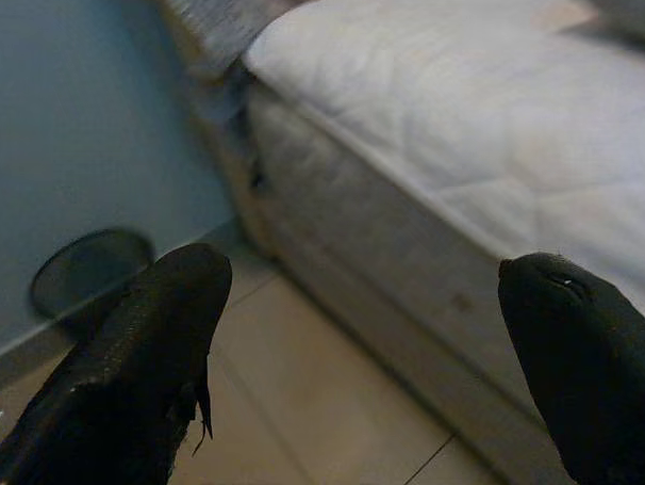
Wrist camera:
(1) the depth at point [521, 348]? No need to be exact. Answer in a sentence.
Solution: It's roughly 4 inches from the lens.
(2) how far apart point [518, 211] and point [521, 348]
No need to be exact. Answer in a sentence.
Solution: I get 11 inches.
(3) If you stretched a string from point [323, 407] straight to point [334, 102], how long would it be? No need to be exact. Tell me briefly.
Solution: roughly 23 inches
(4) Can you tell how far point [187, 230] is from the camera? No need to be exact. Tell me briefly.
Solution: 37 inches.
